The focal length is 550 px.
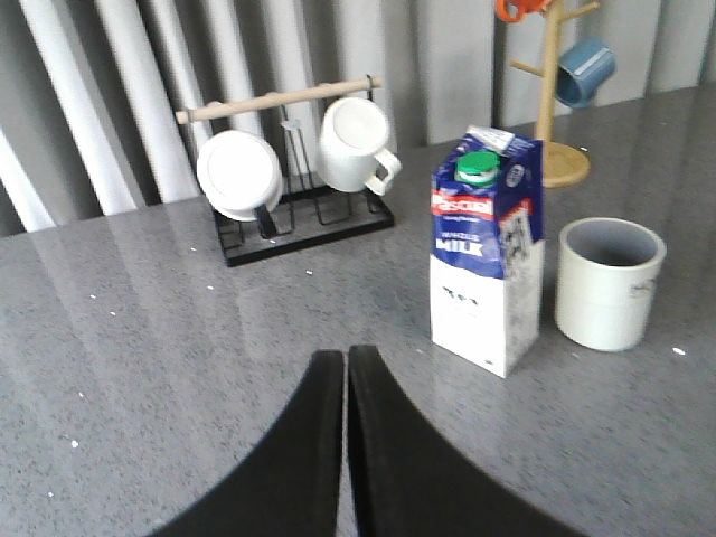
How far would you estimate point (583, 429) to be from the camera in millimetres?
449

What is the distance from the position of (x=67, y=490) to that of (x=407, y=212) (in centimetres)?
50.0

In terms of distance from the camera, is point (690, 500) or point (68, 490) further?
point (68, 490)

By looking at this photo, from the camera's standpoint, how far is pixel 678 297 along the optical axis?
0.566 meters

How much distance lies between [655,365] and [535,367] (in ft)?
0.340

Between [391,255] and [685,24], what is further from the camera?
[685,24]

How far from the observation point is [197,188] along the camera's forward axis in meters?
0.848

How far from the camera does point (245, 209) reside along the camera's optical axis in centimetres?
60.1

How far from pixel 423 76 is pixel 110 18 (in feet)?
1.477

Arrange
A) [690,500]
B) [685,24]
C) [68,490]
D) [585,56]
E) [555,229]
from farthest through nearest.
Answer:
[685,24] > [585,56] > [555,229] > [68,490] > [690,500]

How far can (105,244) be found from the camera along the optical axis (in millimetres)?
752

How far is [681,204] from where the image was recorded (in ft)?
2.318

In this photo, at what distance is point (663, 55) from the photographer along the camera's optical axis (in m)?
0.964

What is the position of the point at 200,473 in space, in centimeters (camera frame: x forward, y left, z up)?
(44.5, 12.7, -18.5)

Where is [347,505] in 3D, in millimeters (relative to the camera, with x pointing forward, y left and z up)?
(417, 9, -197)

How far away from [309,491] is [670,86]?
114.7 centimetres

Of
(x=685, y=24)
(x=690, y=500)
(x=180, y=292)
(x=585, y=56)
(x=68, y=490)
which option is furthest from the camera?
(x=685, y=24)

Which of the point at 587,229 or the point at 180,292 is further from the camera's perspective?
the point at 180,292

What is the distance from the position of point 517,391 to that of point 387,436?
0.443 m

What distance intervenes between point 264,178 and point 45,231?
1.316ft

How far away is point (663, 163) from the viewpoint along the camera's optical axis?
799 mm

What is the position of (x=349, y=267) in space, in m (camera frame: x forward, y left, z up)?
(0.662, 0.011, -0.029)

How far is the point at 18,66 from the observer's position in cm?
69.8
